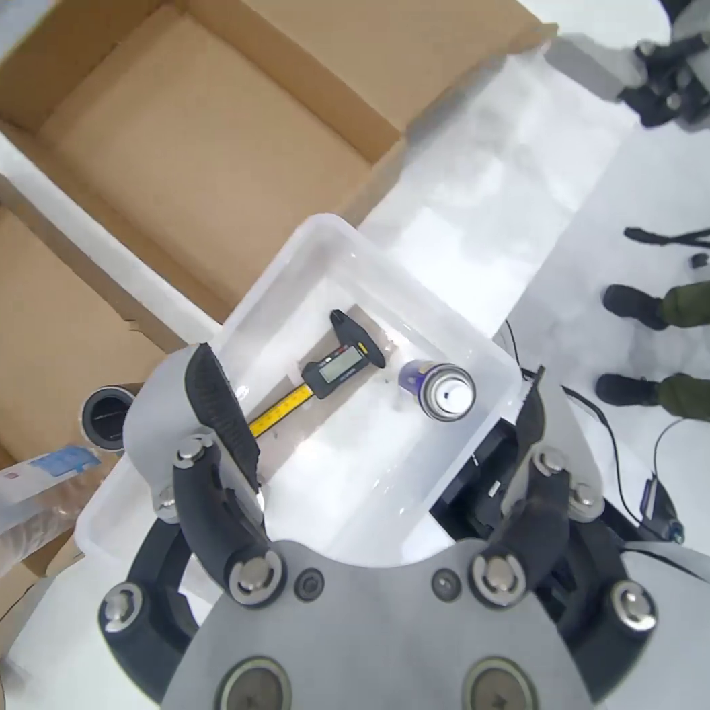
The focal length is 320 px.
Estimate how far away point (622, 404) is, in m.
1.089
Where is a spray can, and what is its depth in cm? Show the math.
Pixel: (446, 392)
Edges: (419, 404), (459, 367)
Size in the image = sqrt((459 - 419)**2 + (404 - 367)**2) = 54 px
Physical size ~ 4.0 cm
Distance from the camera = focal length * physical size / size in the image = 320 * 4.0 / 54 = 23.7 cm
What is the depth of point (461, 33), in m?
0.310
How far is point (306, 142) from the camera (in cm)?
31.4
